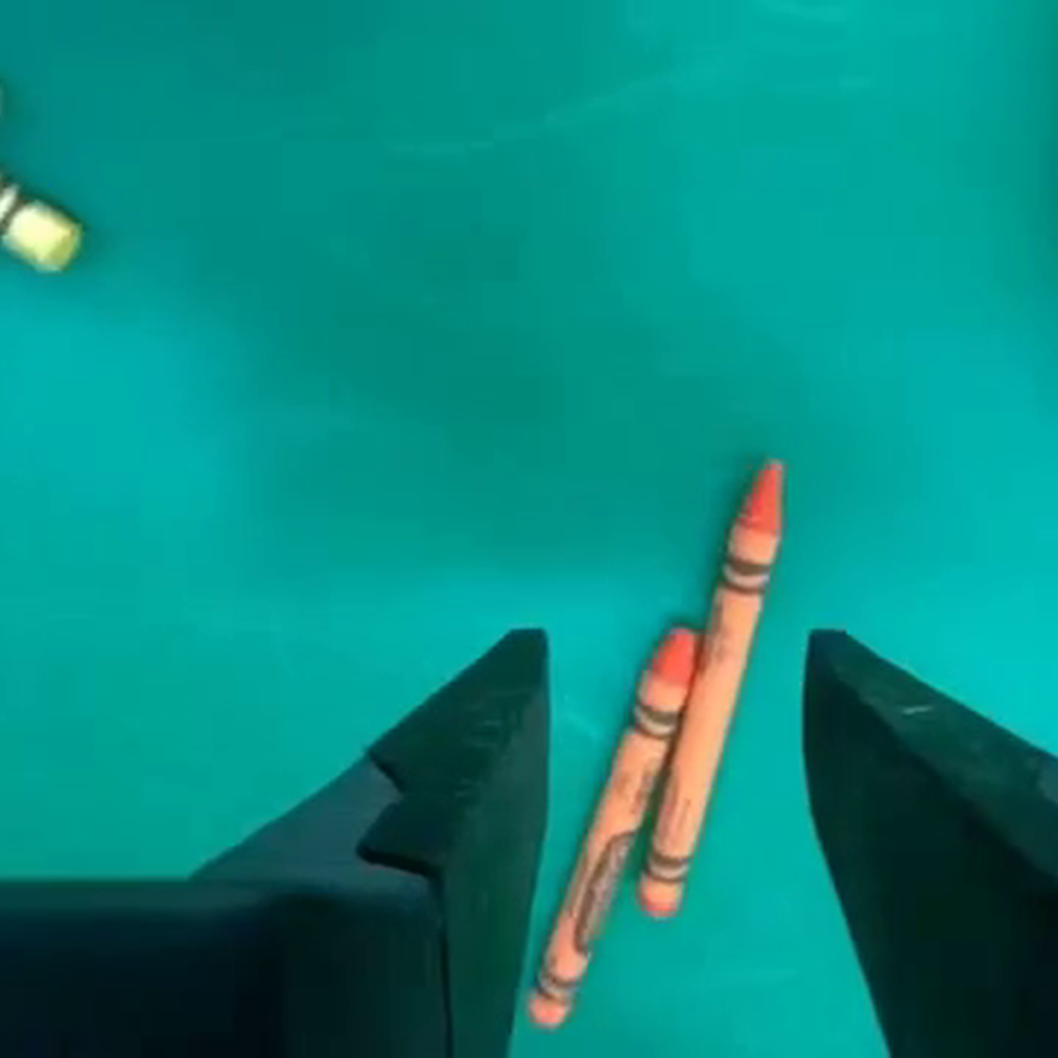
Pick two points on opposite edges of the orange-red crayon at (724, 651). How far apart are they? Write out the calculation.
True size ~ 9.2 cm
Endpoints: (654, 915), (774, 464)
Size in pixels = sqrt((774 - 654)**2 + (915 - 464)**2) = 467 px
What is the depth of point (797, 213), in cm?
16.4
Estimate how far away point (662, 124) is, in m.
0.161
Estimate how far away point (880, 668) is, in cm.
9.6
